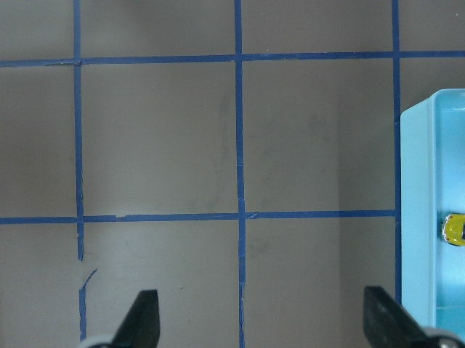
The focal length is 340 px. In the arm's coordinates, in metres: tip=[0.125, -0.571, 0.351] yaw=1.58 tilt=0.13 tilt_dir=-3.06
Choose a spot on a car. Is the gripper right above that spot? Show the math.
Car: at (451, 230)
Going straight down, the gripper lands at: (245, 220)
Error right in the image ~ 0.301 m
Error up in the image ~ -0.018 m
Image right, in the arm's axes = (cos(yaw), sin(yaw)) = (cos(1.58), sin(1.58)) = (-0.009, 1.000)
Image up, in the arm's axes = (-sin(yaw), cos(yaw)) = (-1.000, -0.009)
Move = error right * image right + error up * image up = 0.301 * (-0.009, 1.000) + (-0.018) * (-1.000, -0.009) = (0.015, 0.301) m
Goal = tip + move = (0.125, -0.571) + (0.015, 0.301) = (0.140, -0.270) m
Distance to move = sqrt(0.015**2 + 0.301**2) = 0.301 m
Lined up (within 0.02 m)? 0.301 >= 0.02, so no
